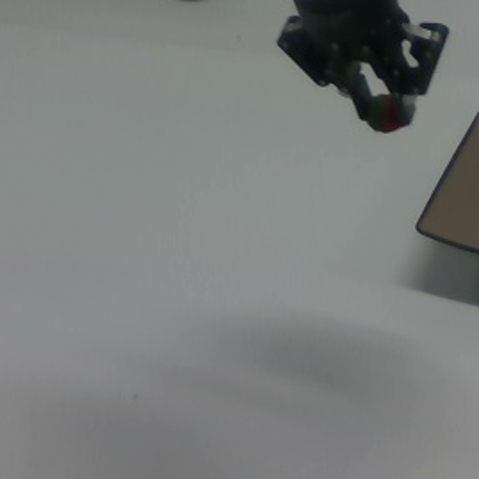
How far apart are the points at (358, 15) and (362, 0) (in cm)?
1.2
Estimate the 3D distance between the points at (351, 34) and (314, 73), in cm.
9.8
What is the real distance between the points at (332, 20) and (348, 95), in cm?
12.9
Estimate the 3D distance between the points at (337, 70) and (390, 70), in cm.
4.3
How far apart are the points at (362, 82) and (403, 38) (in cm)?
9.2
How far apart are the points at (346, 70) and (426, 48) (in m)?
0.07
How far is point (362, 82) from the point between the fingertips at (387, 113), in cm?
3.6
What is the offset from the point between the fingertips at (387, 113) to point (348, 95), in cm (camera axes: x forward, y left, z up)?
-1.0, 3.4, 1.5
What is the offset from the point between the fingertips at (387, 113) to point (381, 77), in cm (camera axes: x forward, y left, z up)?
-6.4, 1.5, 2.8
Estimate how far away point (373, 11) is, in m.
0.77
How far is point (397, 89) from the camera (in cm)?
84.5
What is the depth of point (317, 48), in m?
0.87
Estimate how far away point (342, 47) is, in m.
0.83
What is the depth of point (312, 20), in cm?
78.2
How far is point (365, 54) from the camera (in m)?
0.81
